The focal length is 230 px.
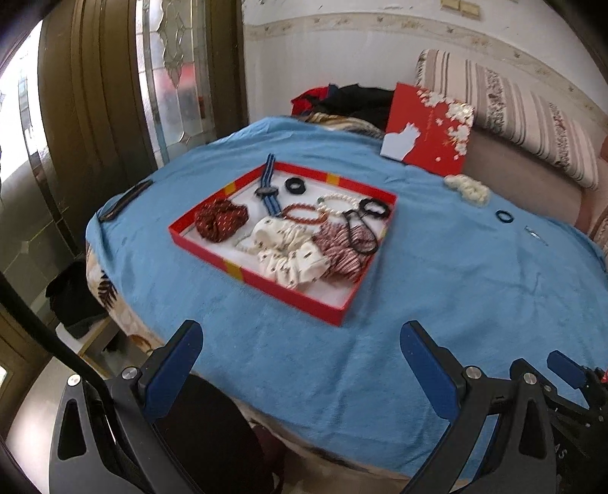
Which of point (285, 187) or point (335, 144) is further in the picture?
point (335, 144)

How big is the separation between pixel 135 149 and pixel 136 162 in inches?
2.25

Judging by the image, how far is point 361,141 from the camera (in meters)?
0.639

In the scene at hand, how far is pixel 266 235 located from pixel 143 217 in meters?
0.298

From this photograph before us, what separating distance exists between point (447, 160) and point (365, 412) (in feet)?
2.028

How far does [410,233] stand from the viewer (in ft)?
1.121

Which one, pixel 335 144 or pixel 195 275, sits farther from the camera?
pixel 335 144

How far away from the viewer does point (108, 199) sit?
26.01 inches

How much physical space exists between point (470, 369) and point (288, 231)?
0.216m

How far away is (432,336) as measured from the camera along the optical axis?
0.210m

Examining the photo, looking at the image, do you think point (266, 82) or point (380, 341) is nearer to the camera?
point (380, 341)

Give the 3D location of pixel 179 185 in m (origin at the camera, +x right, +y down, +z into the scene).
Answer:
(-0.272, -0.154, 0.450)

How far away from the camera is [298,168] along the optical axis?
17.23 inches

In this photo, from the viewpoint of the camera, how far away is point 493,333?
0.667 feet

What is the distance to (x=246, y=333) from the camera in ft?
0.732

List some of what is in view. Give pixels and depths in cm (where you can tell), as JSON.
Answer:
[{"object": "black hair tie", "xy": [504, 216]}, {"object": "silver hair clip", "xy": [534, 234]}, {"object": "cat", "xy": [400, 144], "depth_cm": 55.0}, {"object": "red tray", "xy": [262, 276], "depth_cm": 23.4}, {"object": "cream scrunchie", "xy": [468, 189], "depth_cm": 42.9}]

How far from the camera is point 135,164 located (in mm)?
710

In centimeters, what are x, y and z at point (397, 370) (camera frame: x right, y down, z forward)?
(9.0, 10.9, 18.9)
